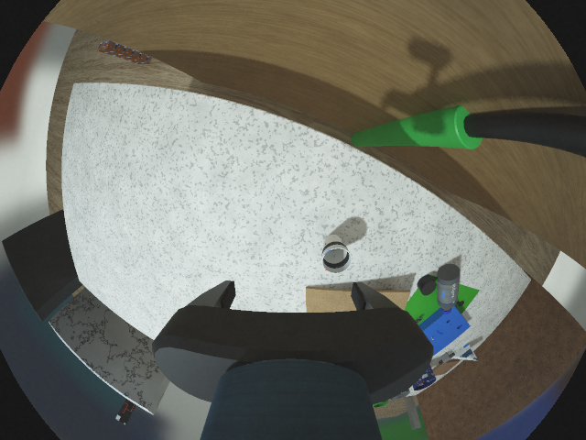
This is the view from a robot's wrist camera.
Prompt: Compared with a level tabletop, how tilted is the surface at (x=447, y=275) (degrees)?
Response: 89

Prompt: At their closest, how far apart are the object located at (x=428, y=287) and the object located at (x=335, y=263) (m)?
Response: 0.214

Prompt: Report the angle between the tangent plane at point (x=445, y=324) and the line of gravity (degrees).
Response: 89

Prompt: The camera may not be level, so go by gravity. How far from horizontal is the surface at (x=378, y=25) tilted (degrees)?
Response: 90

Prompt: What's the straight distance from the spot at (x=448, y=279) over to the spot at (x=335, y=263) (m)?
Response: 0.263

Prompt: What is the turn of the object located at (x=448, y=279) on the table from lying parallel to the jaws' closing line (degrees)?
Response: 65

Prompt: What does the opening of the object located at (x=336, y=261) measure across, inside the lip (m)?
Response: 0.045

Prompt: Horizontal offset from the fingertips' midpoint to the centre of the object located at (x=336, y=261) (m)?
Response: 0.086

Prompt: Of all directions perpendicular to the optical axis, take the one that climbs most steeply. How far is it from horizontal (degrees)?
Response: 20

